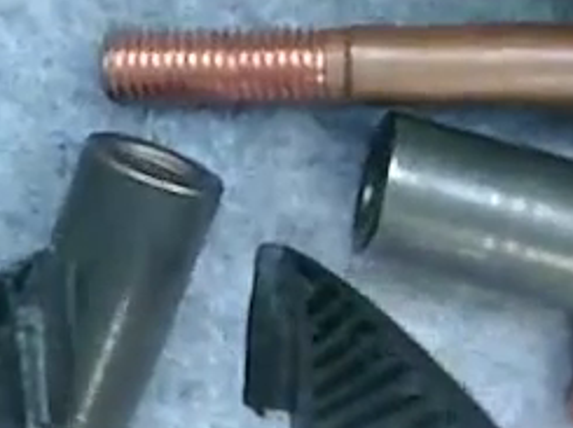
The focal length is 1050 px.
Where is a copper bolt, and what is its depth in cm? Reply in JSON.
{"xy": [438, 66], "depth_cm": 12.3}
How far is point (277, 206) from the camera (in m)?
0.139
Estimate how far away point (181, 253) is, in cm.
12.0
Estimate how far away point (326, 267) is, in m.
0.130
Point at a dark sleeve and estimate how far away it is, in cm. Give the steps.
Pixel: (122, 279)
Edge pixels: (47, 266), (174, 315)
Apparent size = sqrt((174 - 47)^2 + (315 - 266)^2) = 136 px
Real size ≈ 1.6 cm
Depth = focal length * real size / apparent size = 1050 * 1.6 / 136 = 12.4 cm
